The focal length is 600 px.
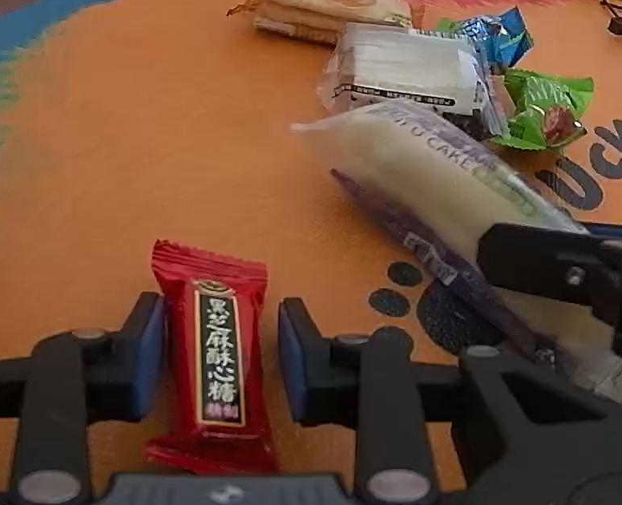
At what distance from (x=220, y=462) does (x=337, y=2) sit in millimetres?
227

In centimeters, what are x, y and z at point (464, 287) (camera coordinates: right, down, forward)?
(4.9, 1.2, 18.7)

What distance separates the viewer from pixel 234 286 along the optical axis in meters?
0.158

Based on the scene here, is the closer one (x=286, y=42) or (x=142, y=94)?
(x=142, y=94)

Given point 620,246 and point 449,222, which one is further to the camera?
point 449,222

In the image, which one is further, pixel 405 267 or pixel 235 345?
pixel 405 267

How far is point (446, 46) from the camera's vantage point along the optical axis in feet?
0.815

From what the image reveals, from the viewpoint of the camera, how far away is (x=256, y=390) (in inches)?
5.33

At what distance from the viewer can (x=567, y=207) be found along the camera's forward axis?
0.236m

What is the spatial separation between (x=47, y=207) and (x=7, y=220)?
0.050ft

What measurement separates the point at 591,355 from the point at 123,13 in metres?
0.281

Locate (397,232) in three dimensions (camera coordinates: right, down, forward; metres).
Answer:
(0.029, -0.007, 0.201)

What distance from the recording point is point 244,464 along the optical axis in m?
0.130

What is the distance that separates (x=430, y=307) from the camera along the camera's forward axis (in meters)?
0.191

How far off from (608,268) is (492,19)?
0.190m

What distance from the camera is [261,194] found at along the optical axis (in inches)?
8.46

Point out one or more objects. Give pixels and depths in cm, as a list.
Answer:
- red candy packet [217, 358]: 13.7 cm
- table [113, 134]: 22.5 cm

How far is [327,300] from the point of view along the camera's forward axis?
187 mm
